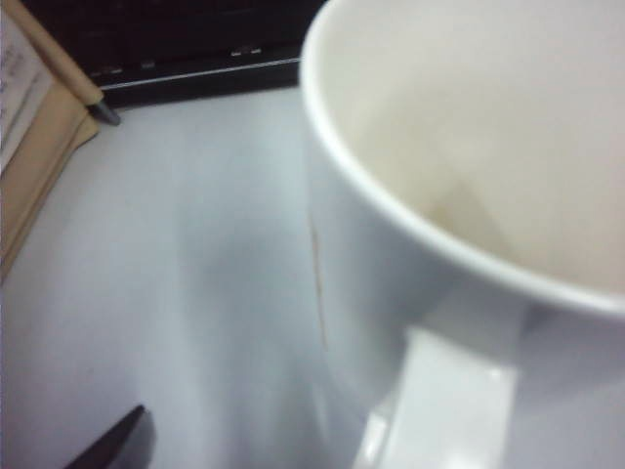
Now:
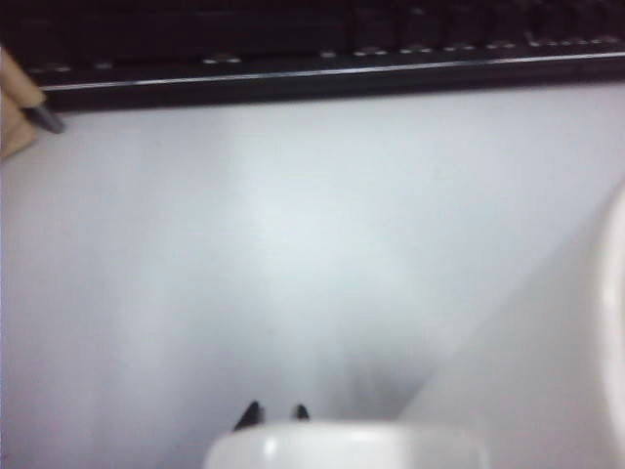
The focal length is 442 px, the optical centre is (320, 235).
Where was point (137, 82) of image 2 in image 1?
[175, 77]
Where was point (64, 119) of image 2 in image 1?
[119, 114]
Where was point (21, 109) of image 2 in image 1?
[86, 107]
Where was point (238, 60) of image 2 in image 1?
[259, 50]
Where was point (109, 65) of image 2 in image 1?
[153, 64]
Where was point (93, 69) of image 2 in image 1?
[140, 69]
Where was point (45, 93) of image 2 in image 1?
[102, 92]
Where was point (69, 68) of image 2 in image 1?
[121, 70]
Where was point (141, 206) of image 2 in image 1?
[184, 178]
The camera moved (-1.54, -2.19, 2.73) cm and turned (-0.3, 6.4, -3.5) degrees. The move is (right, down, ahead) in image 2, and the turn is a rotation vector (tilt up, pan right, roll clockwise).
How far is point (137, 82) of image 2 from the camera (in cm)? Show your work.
Same point in image 1: (175, 77)
Lens distortion: small
With the camera's turn undone = (175, 77) rotated by (0.3, -6.4, 3.5) degrees = (128, 57)
Parallax in y = 57 - 82 = -25 px
Pixels from centre = 57 - 235 = -178 px
Depth = (focal length * move down - pixels from centre * move ahead) / parallax = (442 * (-2.19) - (-178) * 2.73) / (-25) = (-967.98 - (-485.94)) / (-25) = -482.04 / (-25) = 19.3 cm
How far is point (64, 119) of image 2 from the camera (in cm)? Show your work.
Same point in image 1: (119, 114)
Lens distortion: small
With the camera's turn undone = (119, 114) rotated by (0.3, -6.4, 3.5) degrees = (64, 90)
Parallax in y = 90 - 119 = -29 px
Pixels from centre = 90 - 235 = -145 px
Depth = (focal length * move down - pixels from centre * move ahead) / parallax = (442 * (-2.19) - (-145) * 2.73) / (-29) = (-967.98 - (-395.85)) / (-29) = -572.13 / (-29) = 19.7 cm
